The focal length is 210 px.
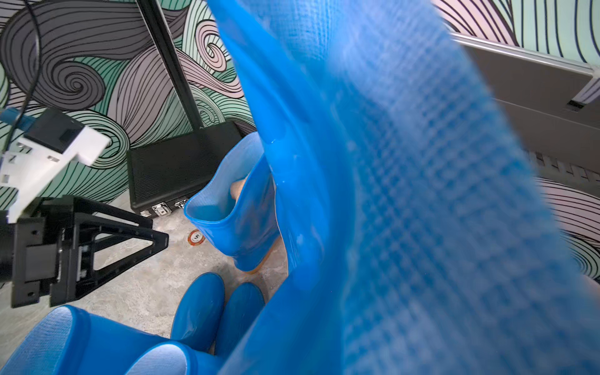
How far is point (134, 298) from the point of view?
1.388 feet

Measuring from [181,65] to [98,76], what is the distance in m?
0.203

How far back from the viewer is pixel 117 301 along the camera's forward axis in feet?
1.370

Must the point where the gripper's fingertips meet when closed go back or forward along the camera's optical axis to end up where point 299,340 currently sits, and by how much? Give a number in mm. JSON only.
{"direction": "back", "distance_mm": 25}

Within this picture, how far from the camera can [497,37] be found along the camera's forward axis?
293mm

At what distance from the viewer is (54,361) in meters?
0.167

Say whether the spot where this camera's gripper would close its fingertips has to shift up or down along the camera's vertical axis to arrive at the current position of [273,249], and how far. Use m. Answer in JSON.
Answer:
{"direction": "down", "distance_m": 0.092}

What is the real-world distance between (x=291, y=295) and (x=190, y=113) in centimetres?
78.7

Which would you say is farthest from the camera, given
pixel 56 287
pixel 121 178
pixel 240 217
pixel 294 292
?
pixel 121 178

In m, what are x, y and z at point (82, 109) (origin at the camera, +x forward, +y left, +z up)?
(0.494, 0.523, 0.167)

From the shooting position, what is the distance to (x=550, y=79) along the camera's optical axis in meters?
0.275

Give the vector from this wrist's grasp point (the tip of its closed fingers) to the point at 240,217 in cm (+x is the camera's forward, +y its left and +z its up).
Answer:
(19.2, 8.9, 1.1)

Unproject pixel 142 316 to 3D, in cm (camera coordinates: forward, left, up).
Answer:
(40.7, 31.5, -23.6)

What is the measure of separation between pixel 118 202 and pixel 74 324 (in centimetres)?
47.2

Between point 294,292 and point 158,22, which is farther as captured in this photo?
point 158,22

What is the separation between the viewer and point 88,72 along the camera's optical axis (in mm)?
479

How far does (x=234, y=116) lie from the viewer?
67.5 cm

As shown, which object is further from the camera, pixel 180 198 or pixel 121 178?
pixel 121 178

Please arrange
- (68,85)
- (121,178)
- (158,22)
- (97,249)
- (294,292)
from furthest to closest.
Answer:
(121,178)
(158,22)
(68,85)
(97,249)
(294,292)

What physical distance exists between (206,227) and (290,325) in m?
0.226

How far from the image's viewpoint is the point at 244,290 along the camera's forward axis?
41.5cm

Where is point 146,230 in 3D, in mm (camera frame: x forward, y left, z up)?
(222, 167, -44)

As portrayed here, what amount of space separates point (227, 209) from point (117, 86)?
0.514m

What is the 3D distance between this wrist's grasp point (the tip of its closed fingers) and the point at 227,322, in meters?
0.356

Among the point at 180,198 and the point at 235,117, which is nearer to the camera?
the point at 180,198

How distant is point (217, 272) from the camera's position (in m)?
0.465

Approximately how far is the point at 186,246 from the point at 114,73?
17.15 inches
